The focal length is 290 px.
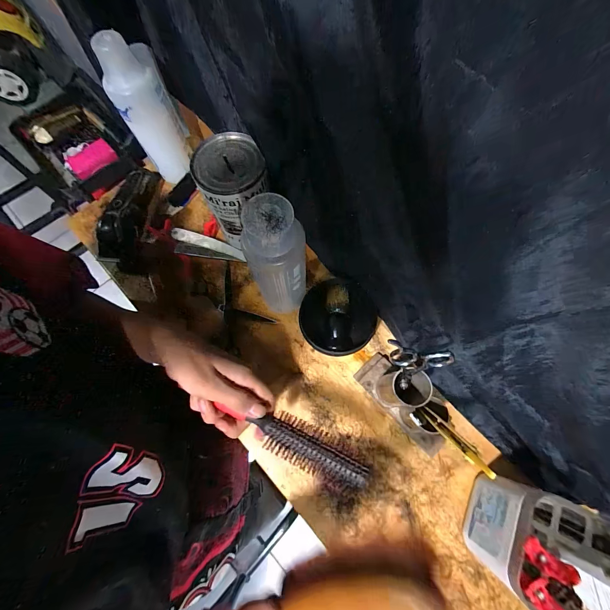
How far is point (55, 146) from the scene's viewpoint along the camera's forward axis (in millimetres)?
911

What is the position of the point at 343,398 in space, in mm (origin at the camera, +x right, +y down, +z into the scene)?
(50, 123, 382)

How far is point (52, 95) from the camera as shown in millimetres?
1008

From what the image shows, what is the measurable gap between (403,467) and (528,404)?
15.7 cm

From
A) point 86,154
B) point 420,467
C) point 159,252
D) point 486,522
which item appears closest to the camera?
point 486,522

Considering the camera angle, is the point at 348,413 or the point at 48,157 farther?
the point at 48,157

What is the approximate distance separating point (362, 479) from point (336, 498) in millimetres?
37

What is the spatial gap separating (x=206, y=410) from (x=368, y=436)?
0.201 meters

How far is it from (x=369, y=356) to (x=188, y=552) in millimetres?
319

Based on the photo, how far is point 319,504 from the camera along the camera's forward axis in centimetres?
34.2

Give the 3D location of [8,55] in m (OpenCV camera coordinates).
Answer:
(-0.925, -0.777, 0.908)

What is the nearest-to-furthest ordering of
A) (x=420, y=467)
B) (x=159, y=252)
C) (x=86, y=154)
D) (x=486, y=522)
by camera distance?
(x=486, y=522), (x=420, y=467), (x=159, y=252), (x=86, y=154)

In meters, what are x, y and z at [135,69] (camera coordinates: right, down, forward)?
(-0.202, -0.281, 0.347)

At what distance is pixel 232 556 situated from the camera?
438mm

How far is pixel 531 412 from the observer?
28.8 centimetres

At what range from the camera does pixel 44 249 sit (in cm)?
34.0

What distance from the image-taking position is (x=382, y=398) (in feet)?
1.188

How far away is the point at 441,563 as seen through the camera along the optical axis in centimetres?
32.2

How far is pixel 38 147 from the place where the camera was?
2.929ft

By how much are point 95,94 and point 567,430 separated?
1.476m

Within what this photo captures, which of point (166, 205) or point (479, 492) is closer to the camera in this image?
point (479, 492)

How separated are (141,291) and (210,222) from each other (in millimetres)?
146

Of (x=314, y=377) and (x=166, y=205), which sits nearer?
(x=314, y=377)
